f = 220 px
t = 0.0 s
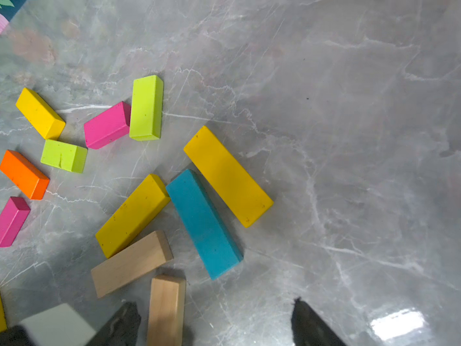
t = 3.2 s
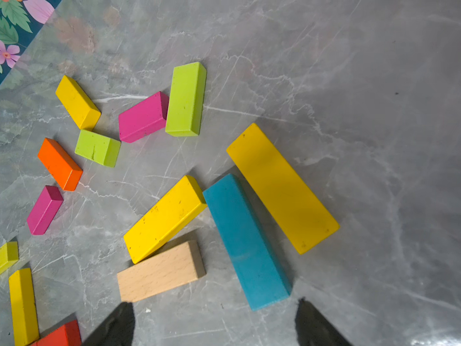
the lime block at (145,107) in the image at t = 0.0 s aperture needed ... 3.3 centimetres
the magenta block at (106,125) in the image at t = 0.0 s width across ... 3.3 centimetres
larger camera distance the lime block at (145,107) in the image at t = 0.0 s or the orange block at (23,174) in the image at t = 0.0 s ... The orange block
